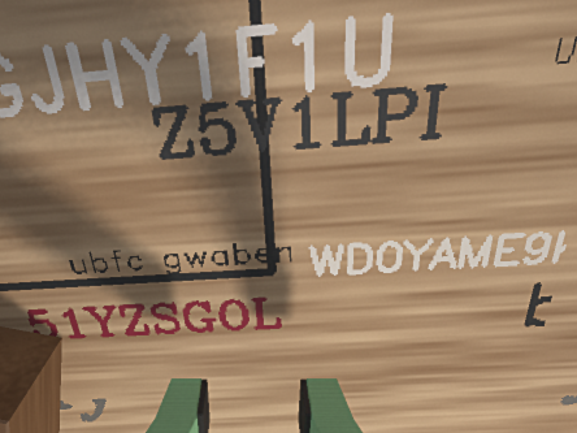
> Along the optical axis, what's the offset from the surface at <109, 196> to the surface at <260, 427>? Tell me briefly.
44 millimeters behind.
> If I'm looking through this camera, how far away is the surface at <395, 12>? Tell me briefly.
Estimated at 123 millimeters.
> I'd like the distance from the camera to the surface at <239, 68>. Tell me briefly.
126 millimeters from the camera.
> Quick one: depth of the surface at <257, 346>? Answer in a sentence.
I'd say 164 millimeters.
